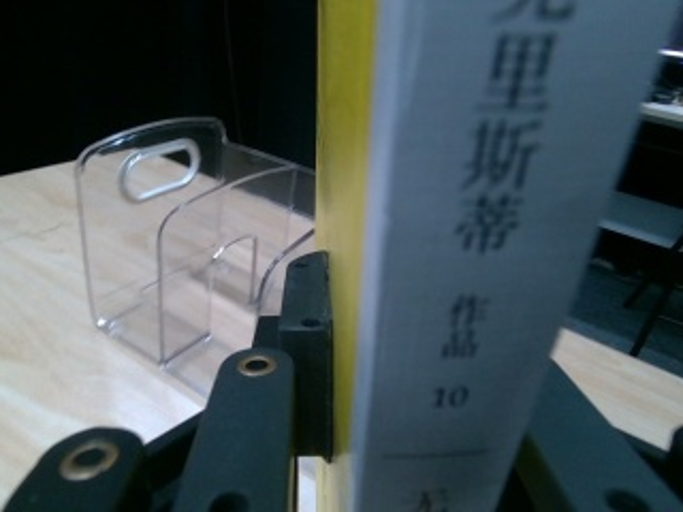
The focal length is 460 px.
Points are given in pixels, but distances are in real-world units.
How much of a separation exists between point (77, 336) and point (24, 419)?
7.9 cm

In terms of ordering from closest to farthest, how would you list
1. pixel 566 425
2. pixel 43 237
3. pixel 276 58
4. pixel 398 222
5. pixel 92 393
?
pixel 398 222, pixel 566 425, pixel 92 393, pixel 43 237, pixel 276 58

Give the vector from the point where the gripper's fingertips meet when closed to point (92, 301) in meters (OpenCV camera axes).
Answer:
(-0.196, 0.027, 0.236)

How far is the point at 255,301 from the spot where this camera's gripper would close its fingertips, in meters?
0.314

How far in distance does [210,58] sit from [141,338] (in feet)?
4.365

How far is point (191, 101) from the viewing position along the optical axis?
58.86 inches

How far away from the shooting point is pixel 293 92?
1.575 meters

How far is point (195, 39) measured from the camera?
4.619 ft

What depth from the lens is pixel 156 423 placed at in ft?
0.959

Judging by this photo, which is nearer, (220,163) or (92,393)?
(92,393)

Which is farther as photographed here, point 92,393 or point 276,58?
point 276,58

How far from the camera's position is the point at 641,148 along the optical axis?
180.4cm

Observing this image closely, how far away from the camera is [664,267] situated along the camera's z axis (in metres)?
1.763

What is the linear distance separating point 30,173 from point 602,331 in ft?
5.622

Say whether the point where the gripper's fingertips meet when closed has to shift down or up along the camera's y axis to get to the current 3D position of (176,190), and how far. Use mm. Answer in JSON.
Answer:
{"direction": "up", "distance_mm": 63}

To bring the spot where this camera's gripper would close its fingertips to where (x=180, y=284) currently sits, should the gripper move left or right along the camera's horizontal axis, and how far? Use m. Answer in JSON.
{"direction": "left", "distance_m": 0.115}

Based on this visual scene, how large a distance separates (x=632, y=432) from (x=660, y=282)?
71.20 inches

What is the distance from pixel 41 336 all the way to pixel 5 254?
13.2 centimetres

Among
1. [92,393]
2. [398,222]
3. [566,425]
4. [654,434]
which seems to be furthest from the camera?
[654,434]

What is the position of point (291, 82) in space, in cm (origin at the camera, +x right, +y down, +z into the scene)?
(-17.1, -58.9, 156.1)

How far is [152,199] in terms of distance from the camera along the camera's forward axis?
363mm

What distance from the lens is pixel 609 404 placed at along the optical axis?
0.376 metres

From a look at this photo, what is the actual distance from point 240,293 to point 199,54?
1.266 metres

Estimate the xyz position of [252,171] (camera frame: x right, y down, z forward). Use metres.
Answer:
(-0.077, -0.073, 0.398)

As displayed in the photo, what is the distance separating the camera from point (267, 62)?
5.067ft

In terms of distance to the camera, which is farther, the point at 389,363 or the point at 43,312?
the point at 43,312

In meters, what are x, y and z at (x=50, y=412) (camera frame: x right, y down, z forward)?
(-0.186, 0.100, 0.285)
